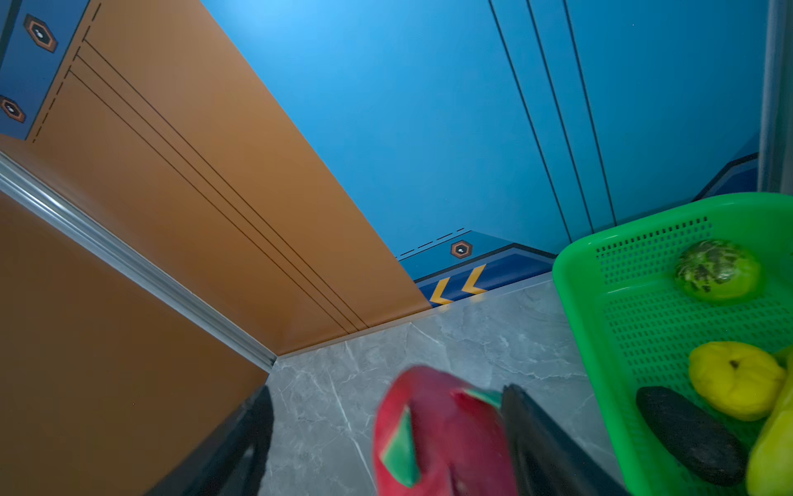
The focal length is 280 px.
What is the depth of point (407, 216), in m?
0.545
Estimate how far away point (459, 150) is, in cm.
45.4
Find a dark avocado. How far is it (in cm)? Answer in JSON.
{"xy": [691, 433], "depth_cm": 27.0}
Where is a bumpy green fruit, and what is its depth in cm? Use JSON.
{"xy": [717, 271], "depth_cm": 33.6}
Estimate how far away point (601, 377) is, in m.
0.309
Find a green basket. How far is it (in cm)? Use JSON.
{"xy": [635, 327], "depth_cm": 40.1}
